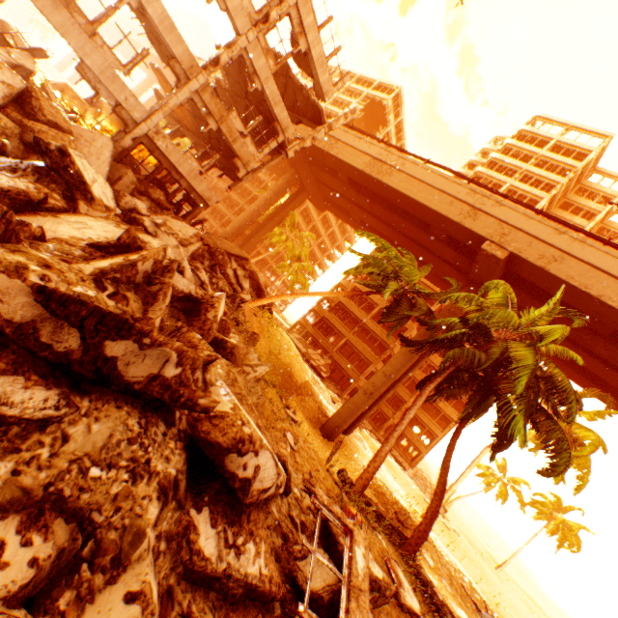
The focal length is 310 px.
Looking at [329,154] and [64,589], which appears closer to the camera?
[64,589]

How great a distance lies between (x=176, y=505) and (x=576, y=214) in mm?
58927

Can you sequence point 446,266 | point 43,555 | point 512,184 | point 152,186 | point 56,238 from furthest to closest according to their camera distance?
point 512,184 > point 446,266 > point 152,186 > point 56,238 > point 43,555

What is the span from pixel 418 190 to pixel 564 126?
35427 mm

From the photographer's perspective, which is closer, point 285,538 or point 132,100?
point 285,538

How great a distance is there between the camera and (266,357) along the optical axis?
20.9 m

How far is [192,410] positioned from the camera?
133 inches

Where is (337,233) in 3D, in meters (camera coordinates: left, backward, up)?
(-6.11, -66.31, 16.27)

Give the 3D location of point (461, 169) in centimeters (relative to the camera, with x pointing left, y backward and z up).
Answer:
(-2502, -5084, 2296)

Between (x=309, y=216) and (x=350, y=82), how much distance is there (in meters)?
25.8

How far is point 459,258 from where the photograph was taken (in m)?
25.5

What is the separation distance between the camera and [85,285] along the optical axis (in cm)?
362

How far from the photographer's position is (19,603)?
2.07m

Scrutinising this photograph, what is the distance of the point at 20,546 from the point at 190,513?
1.45 m

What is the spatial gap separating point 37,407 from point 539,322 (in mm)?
16589

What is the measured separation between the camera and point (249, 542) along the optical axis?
3834mm

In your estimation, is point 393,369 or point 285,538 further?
point 393,369

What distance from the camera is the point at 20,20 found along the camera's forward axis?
7519cm

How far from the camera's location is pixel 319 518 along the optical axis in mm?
4734

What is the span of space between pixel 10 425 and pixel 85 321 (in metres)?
0.91

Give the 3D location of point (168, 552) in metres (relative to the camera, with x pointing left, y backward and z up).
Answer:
(1.34, -2.94, -2.32)

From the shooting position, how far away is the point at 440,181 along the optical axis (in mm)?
23781

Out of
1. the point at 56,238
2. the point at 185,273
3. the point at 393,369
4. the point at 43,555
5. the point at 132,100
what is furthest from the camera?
the point at 393,369
